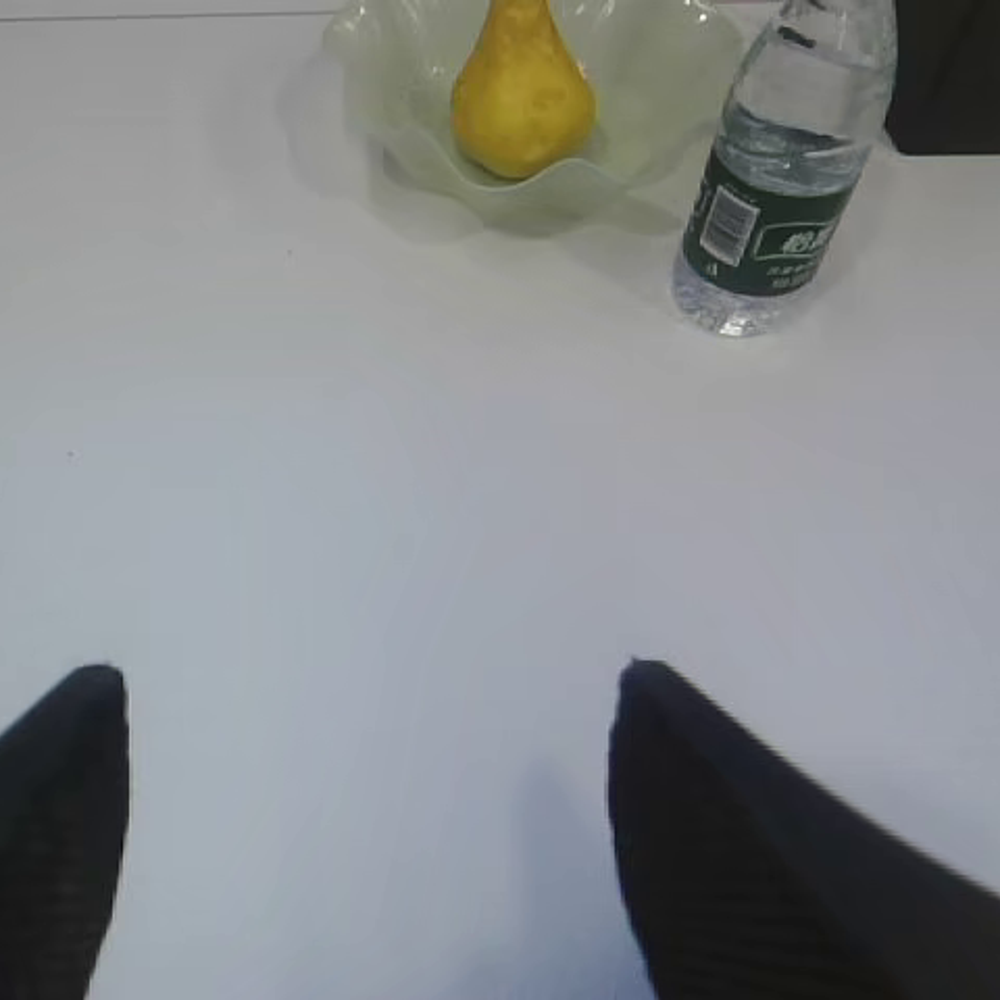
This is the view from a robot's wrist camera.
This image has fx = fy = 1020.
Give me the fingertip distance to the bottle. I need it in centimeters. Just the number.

35.9

